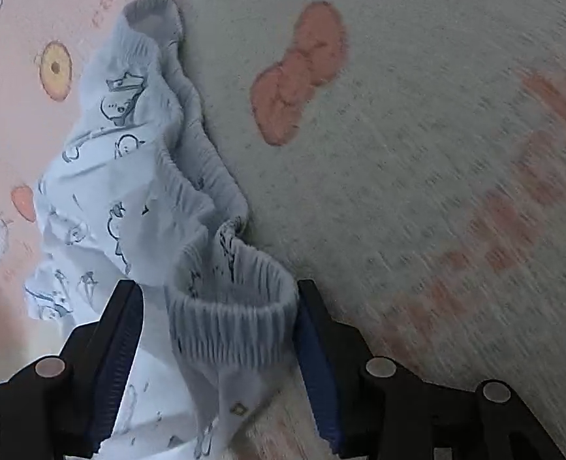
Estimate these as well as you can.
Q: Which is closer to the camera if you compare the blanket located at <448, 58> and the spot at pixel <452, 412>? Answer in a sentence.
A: In this photo, of the blanket located at <448, 58> and the spot at pixel <452, 412>, the one closer to the camera is the spot at pixel <452, 412>.
